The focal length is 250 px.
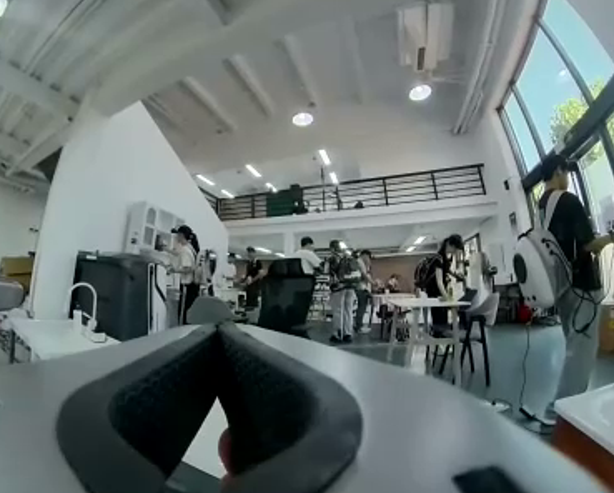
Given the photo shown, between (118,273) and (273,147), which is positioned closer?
(118,273)

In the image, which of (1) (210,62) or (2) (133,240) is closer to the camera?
(1) (210,62)

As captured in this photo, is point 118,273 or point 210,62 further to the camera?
point 118,273

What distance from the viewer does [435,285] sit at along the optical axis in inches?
128.03

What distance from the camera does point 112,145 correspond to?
2266 mm

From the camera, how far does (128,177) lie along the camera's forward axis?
101.70 inches

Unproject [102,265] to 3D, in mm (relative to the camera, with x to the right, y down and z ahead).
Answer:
(-1458, 201, 1450)

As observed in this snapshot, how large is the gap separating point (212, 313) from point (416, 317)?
1685mm

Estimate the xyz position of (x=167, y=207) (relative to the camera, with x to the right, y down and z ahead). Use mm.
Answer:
(-2089, -557, 3374)

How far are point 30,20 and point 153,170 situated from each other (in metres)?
2.555

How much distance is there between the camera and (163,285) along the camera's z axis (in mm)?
1903

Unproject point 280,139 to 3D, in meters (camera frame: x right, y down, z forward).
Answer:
(-0.655, -3.085, 6.908)

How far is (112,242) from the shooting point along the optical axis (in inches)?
93.13

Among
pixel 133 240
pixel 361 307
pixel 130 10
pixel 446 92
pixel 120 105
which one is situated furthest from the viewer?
pixel 446 92

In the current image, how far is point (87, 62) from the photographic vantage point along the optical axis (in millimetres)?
1135

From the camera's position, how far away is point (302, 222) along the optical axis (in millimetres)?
6557

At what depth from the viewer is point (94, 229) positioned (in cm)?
207.8

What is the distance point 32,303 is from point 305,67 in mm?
6453

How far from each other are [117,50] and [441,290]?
3984 mm

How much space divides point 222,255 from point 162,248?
79.73 inches

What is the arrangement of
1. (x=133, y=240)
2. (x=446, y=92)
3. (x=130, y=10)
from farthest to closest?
(x=446, y=92) > (x=133, y=240) > (x=130, y=10)

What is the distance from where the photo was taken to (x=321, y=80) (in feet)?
18.348

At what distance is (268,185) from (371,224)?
12.202 feet
